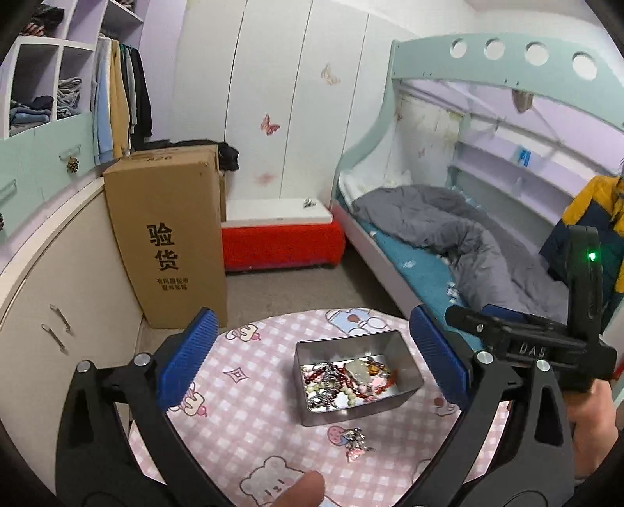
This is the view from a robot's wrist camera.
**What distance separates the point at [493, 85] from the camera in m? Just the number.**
0.66

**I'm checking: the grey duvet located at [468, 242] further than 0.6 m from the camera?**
yes

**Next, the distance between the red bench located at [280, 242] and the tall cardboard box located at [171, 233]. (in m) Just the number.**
0.68

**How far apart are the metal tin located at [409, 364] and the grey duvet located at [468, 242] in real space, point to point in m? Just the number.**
0.96

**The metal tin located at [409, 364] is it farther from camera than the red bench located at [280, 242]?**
no

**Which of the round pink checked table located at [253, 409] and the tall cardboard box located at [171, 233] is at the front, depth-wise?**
round pink checked table

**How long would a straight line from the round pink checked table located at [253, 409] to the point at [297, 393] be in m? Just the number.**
0.06

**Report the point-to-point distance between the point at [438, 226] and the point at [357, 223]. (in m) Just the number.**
0.48

